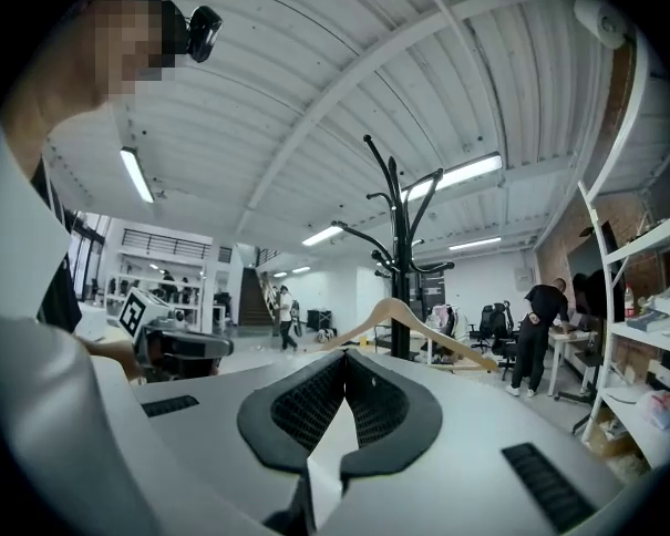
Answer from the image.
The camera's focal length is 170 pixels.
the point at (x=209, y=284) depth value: 3307 millimetres
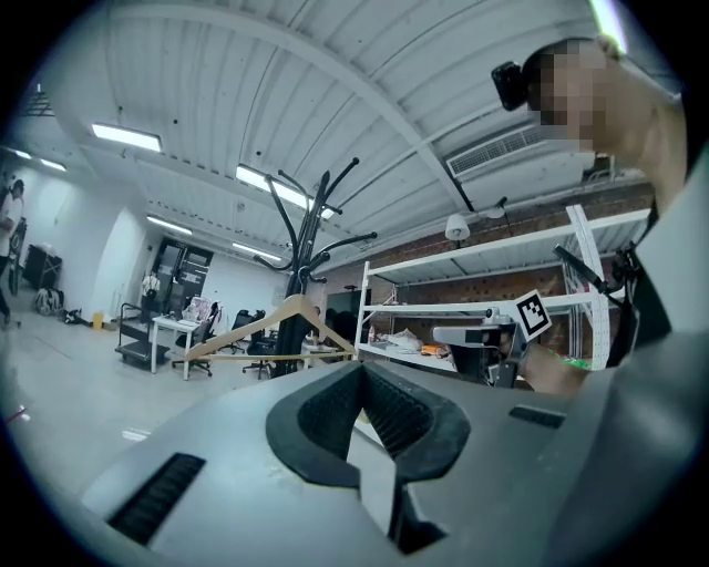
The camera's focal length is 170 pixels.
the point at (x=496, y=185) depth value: 1188 millimetres
